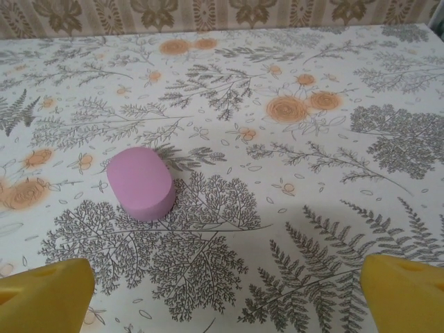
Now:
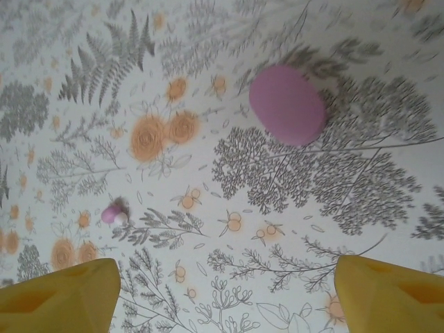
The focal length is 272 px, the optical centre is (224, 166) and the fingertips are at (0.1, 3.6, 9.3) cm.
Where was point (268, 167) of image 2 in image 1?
[109, 242]
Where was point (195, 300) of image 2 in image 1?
out of view
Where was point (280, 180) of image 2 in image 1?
[118, 256]
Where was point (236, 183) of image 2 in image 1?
[67, 258]
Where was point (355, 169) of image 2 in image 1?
[194, 249]
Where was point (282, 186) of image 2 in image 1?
[119, 263]
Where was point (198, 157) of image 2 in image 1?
[30, 226]
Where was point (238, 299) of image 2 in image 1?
out of view
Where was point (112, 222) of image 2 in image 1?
out of view
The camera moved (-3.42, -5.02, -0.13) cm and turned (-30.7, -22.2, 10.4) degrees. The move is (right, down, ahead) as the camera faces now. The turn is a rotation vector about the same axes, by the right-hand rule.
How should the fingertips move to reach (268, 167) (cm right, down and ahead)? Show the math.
In image 1: (109, 242)
Lens distortion: small
Corrected for the turn = (109, 242) rotated by (30.7, 22.2, -10.4) degrees = (224, 100)
Parallax in y = 100 - 167 = -67 px
Pixels from centre = 100 - 166 = -66 px
Depth = (focal length × move down - pixels from centre × move ahead) / parallax = (272 × (-5.02) - (-66) × (-0.13)) / (-67) = (-1365.44 - 8.58) / (-67) = -1374.02 / (-67) = 20.5 cm
Right of the camera = (x - centre x) × depth / focal length = (268 - 224) × 20.5 / 272 = 3.3 cm
Down from the camera = (y - centre y) × depth / focal length = (167 - 166) × 20.5 / 272 = 0.1 cm
Offset = (right, down, depth) - fingertips = (3.3, 0.1, 20.5) - (0.1, 3.6, 9.3) = (3.2, -3.5, 11.2) cm
Between the fingers? no
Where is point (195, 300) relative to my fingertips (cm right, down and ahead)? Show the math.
In image 1: out of view, so can't triangulate
Depth ≈ 22.5 cm
Right of the camera = (x - centre x) × depth / focal length = (195 - 224) × 22.5 / 272 = -2.4 cm
Down from the camera = (y - centre y) × depth / focal length = (300 - 166) × 22.5 / 272 = 11.1 cm
Offset = (right, down, depth) - fingertips = (-2.4, 11.1, 22.5) - (0.1, 3.6, 9.3) = (-2.5, 7.5, 13.2) cm
Between the fingers? no
